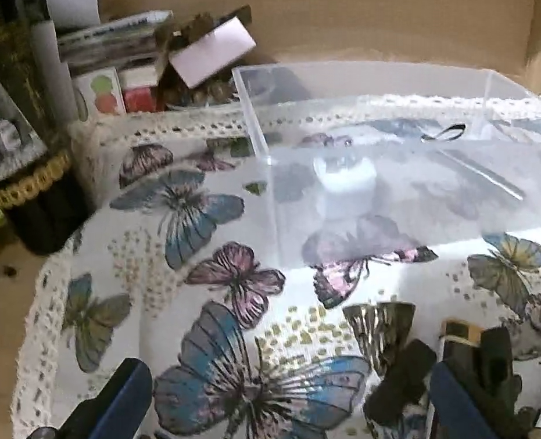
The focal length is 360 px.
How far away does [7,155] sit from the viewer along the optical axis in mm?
178

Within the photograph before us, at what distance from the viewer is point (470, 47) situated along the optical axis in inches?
15.75

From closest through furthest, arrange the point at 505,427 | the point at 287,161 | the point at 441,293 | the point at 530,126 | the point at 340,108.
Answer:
the point at 505,427 < the point at 287,161 < the point at 441,293 < the point at 530,126 < the point at 340,108

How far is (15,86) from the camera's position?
0.542 ft

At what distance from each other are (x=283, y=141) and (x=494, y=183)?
7.36 inches

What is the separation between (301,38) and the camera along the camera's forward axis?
0.37 m

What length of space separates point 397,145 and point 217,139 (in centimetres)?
17.9

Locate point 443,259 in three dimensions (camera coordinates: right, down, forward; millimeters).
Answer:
(103, 22, 195)

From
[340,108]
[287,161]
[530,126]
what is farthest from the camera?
[340,108]

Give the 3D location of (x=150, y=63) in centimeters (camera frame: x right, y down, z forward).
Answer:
(-9.6, -12.7, 25.6)

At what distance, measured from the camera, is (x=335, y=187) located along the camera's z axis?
0.16 meters

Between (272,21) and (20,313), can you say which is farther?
(272,21)

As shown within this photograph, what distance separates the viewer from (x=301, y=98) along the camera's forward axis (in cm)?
30.6

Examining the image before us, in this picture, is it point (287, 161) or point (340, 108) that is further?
point (340, 108)

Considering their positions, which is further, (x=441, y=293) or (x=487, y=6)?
(x=487, y=6)

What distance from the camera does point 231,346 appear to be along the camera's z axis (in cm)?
16.0

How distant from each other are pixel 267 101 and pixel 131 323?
213 millimetres

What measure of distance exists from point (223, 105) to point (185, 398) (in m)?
0.23

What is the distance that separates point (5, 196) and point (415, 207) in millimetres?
257

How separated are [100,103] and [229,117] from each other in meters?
0.11

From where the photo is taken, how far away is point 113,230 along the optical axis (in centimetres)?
22.6

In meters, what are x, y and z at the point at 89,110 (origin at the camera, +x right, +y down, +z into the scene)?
(-0.145, -0.091, 0.251)

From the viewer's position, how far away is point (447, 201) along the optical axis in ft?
0.60
